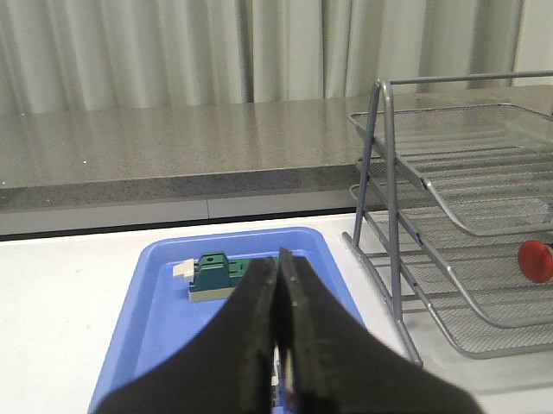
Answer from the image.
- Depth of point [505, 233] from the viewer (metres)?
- ~0.353 m
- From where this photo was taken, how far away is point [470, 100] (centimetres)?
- ~104.8 cm
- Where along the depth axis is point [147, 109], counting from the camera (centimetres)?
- ~125.7 cm
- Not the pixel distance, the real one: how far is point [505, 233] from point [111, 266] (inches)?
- ~20.3 in
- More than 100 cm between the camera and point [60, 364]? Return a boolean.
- False
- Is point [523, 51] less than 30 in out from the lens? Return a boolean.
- False
